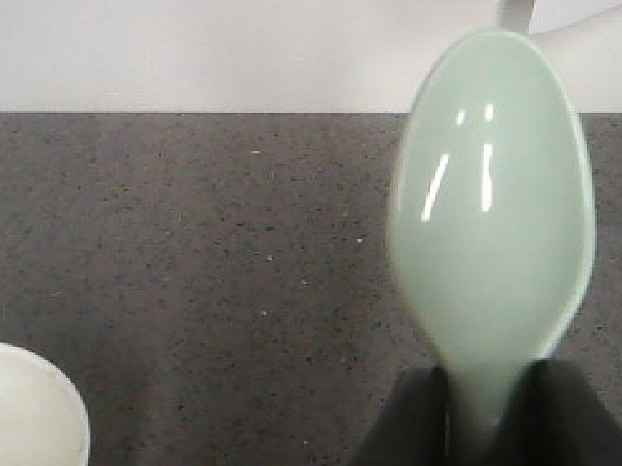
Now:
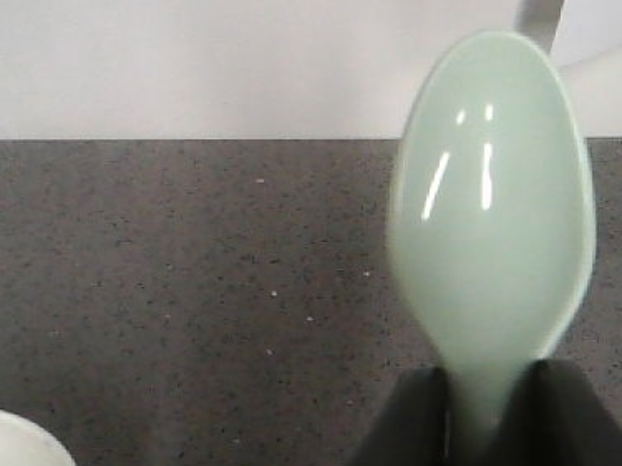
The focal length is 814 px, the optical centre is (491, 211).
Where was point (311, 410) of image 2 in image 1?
[304, 368]
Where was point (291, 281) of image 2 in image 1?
[285, 247]
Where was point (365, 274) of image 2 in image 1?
[358, 241]
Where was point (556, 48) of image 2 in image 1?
[536, 18]
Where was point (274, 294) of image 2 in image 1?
[269, 259]
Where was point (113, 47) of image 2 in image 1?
[112, 19]
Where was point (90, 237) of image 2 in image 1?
[90, 205]
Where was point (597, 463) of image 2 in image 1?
on the gripper
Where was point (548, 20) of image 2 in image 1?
out of view
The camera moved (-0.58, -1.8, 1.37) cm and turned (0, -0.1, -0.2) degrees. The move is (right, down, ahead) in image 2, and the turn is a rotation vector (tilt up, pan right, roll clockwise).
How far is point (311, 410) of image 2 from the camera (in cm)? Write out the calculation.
Same point in image 1: (304, 368)
Lens distortion: small
Corrected for the turn = (304, 368) rotated by (0, 0.1, 0.2) degrees = (305, 367)
Parallax in y = 367 - 410 = -43 px
Pixels from centre = 367 - 211 = 156 px
Depth = (focal length * move down - pixels from centre * move ahead) / parallax = (814 * (-1.8) - 156 * 1.37) / (-43) = (-1465.2 - 213.72) / (-43) = -1678.92 / (-43) = 39.0 cm
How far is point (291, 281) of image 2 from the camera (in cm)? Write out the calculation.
Same point in image 1: (285, 247)
Lens distortion: small
Corrected for the turn = (285, 247) rotated by (0, 0.1, 0.2) degrees = (286, 246)
Parallax in y = 246 - 281 = -35 px
Pixels from centre = 246 - 211 = 35 px
Depth = (focal length * move down - pixels from centre * move ahead) / parallax = (814 * (-1.8) - 35 * 1.37) / (-35) = (-1465.2 - 47.95) / (-35) = -1513.15 / (-35) = 43.2 cm
